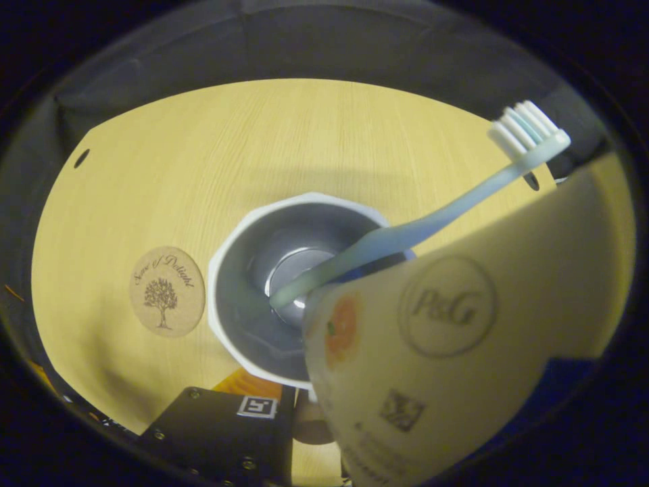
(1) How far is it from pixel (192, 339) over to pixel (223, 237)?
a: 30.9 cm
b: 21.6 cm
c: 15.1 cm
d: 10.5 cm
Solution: d
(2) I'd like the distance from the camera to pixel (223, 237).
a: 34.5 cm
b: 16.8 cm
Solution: b
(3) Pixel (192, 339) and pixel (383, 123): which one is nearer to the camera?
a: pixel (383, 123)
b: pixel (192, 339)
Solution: b
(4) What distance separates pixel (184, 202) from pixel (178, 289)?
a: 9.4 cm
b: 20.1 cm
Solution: a
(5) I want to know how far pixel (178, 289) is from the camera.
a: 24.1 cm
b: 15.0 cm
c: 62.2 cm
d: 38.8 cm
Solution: b
